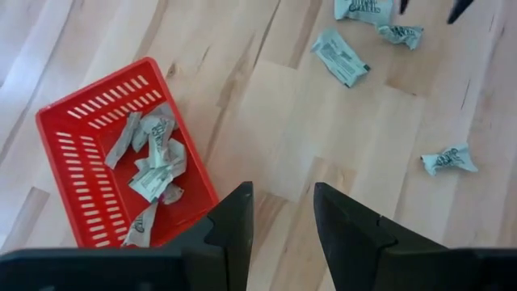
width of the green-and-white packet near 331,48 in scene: 3.1 centimetres
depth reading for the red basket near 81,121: 24.7 centimetres
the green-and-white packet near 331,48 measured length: 5.8 centimetres
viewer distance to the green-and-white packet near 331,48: 26.8 centimetres
